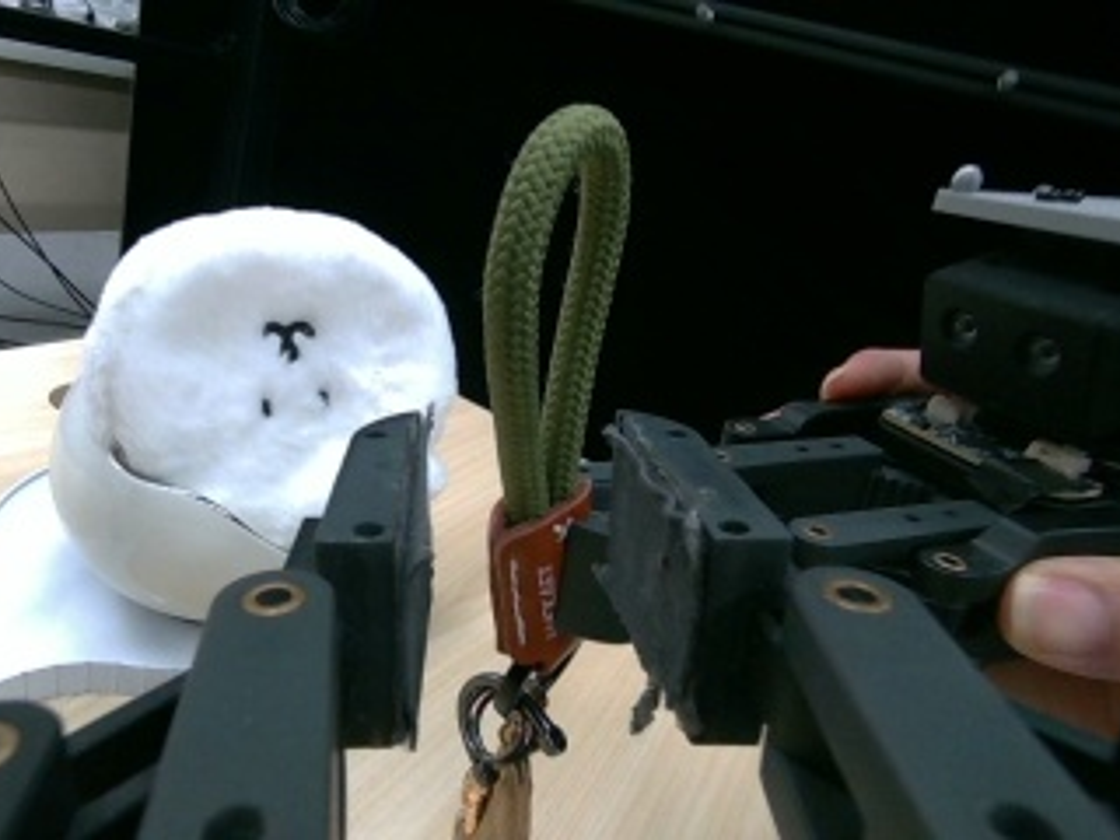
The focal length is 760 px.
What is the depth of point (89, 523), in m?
0.268
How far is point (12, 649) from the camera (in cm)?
27.3
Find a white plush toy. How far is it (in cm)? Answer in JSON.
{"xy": [267, 337], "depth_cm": 28.6}
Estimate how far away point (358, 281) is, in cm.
30.4
